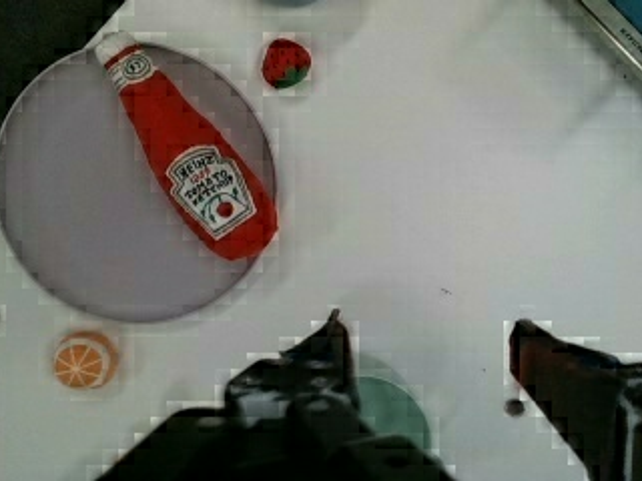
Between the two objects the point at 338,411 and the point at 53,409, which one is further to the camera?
the point at 53,409

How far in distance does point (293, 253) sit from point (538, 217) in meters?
0.23

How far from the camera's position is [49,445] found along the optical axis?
563 millimetres

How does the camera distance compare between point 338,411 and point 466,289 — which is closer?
point 338,411

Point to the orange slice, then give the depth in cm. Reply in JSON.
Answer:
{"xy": [83, 361], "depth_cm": 56.1}

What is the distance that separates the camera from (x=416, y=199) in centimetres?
57.4

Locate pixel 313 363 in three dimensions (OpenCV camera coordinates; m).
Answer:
(-0.002, 0.027, 0.134)

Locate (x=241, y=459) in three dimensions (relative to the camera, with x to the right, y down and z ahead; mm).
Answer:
(-13, 36, 102)

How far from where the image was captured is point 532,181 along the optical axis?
1.896ft

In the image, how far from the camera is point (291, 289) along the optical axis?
22.52 inches

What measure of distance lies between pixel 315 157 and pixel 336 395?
0.46 meters

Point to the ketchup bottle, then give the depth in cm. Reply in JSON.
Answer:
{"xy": [183, 159], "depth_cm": 51.5}

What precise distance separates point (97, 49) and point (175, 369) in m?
0.29

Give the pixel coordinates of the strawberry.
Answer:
(283, 63)

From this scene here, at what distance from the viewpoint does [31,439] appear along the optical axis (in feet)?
1.84

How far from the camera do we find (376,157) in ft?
1.88

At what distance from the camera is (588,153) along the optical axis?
57.9 cm

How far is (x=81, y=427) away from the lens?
0.56 metres

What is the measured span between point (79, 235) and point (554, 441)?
46.7cm
